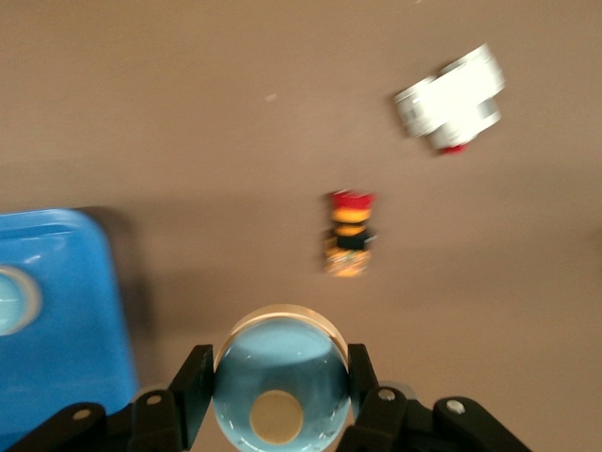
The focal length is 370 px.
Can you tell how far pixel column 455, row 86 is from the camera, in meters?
0.318 m
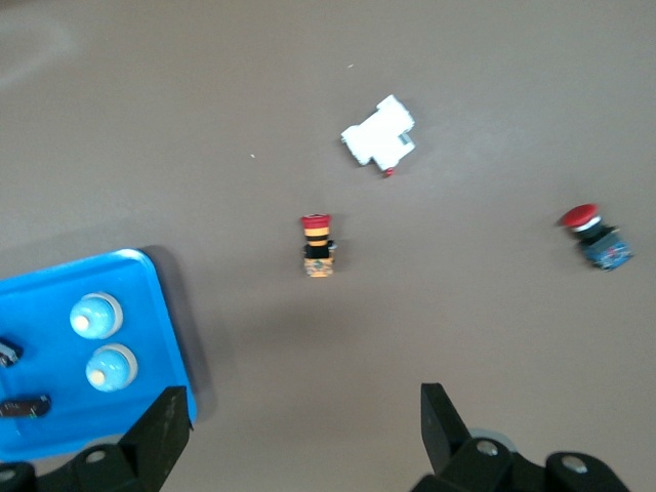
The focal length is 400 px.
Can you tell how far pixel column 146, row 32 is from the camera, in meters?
0.512 m
